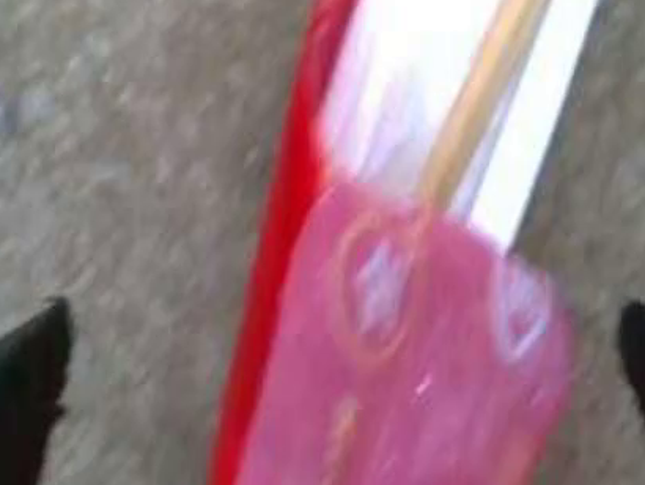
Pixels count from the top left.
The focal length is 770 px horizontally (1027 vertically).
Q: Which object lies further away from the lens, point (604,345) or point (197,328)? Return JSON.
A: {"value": "point (197,328)"}
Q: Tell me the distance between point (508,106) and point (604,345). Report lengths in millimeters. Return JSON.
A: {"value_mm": 46}
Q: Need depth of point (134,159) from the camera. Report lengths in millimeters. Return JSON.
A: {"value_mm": 197}
